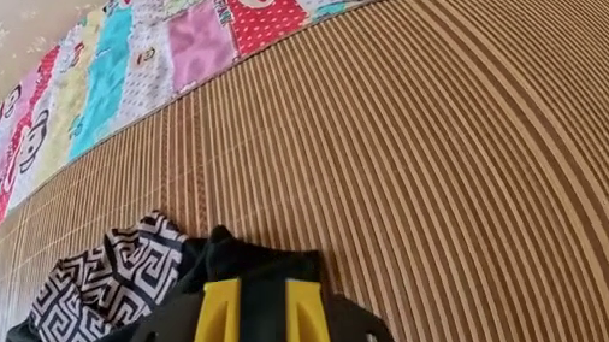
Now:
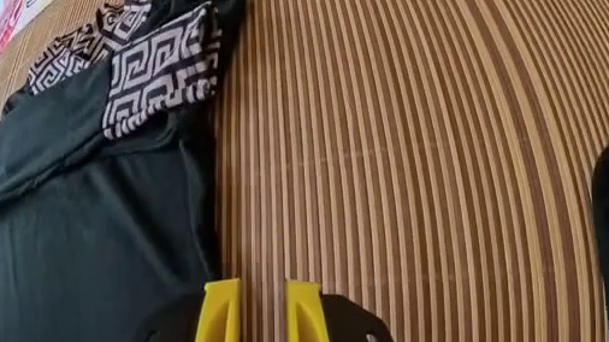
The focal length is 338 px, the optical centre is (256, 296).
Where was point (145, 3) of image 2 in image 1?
[172, 245]
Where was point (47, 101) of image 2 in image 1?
out of view
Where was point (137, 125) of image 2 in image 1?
out of view
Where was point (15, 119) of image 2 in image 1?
out of view
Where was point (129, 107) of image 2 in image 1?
out of view
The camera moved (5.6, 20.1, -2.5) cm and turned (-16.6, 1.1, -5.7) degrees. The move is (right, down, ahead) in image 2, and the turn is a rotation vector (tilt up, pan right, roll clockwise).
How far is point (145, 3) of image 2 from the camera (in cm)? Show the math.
In image 1: (172, 245)
Lens distortion: too large to triangulate
Depth by eye ≈ 28.8 cm
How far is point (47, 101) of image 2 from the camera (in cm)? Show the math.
In image 1: out of view, so can't triangulate
Depth by eye ≈ 31.7 cm
